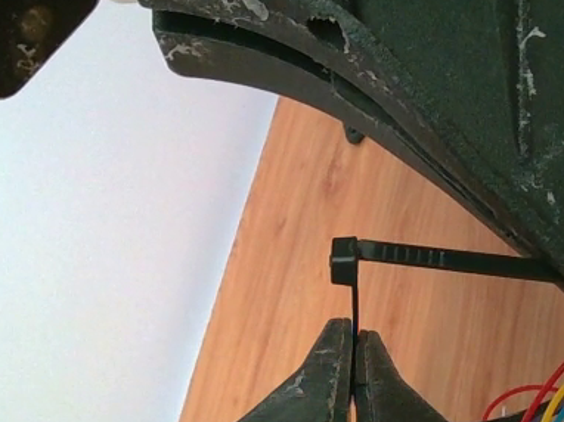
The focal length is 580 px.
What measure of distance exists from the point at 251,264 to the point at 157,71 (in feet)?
0.708

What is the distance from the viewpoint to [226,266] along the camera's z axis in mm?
568

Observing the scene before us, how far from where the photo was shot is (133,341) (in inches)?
21.21

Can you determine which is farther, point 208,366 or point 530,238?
point 208,366

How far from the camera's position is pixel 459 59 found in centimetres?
11.2

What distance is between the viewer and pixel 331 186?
45.6 cm

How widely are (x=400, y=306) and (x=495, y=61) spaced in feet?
0.772

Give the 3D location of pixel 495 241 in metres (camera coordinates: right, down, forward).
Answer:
(0.110, 0.015, 0.287)

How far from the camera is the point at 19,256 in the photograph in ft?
1.666

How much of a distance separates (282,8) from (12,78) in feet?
0.261

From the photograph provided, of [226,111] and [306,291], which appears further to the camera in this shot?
[226,111]

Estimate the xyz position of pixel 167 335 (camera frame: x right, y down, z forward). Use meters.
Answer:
(-0.107, 0.119, 0.553)

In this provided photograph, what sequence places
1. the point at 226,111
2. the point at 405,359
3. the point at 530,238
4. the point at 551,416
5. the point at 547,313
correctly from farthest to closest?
the point at 226,111 > the point at 405,359 > the point at 547,313 > the point at 551,416 > the point at 530,238

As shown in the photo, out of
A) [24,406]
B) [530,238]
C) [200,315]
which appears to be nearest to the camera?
[530,238]

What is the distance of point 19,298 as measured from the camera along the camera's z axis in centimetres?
50.3

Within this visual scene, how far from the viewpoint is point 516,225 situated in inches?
4.40

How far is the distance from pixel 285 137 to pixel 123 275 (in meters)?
0.198

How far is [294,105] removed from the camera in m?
0.581

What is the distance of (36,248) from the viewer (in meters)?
0.514

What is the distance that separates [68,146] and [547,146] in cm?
49.3

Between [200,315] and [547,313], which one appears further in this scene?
[200,315]

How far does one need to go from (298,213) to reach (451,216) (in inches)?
7.08

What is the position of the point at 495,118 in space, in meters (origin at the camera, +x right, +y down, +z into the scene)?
(0.041, -0.018, 0.109)
